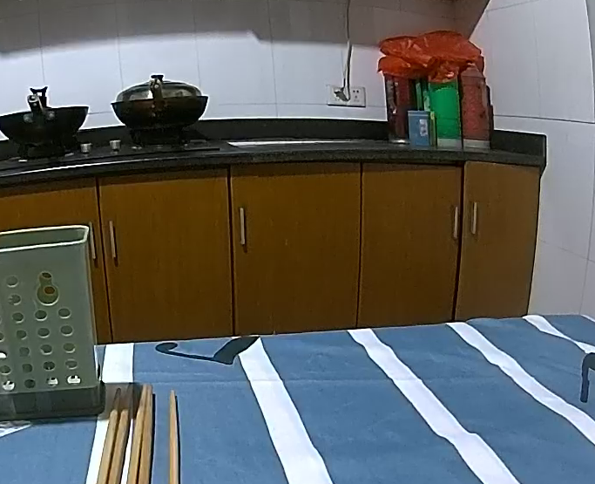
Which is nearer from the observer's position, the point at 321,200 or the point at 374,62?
the point at 321,200

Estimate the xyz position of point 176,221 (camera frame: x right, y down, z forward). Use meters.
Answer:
(-0.355, -0.065, 1.565)

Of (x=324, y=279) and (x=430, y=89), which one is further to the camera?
(x=430, y=89)

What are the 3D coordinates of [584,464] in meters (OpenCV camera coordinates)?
(0.239, 0.152, 0.355)

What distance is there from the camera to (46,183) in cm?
142.9

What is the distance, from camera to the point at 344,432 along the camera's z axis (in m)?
0.393

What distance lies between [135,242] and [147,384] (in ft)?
3.822

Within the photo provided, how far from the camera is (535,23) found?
182.0cm

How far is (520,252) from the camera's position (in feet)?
6.406

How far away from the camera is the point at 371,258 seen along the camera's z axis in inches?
69.76

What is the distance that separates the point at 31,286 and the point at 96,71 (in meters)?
1.820

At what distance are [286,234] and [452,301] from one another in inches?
26.90

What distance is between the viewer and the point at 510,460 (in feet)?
1.180

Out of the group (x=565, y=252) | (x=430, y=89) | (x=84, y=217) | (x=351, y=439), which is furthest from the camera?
(x=430, y=89)

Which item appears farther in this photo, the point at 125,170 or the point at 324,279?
the point at 324,279

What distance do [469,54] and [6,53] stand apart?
187.6cm

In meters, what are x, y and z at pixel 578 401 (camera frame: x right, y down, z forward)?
(0.284, 0.132, 0.458)

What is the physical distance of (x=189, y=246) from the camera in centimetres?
159.3

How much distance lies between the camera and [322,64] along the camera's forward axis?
2.193m

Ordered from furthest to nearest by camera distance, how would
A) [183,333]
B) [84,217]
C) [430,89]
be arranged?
[430,89] > [183,333] > [84,217]

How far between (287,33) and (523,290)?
4.480 feet

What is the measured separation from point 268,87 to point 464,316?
116.0 cm

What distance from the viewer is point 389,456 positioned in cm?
36.2
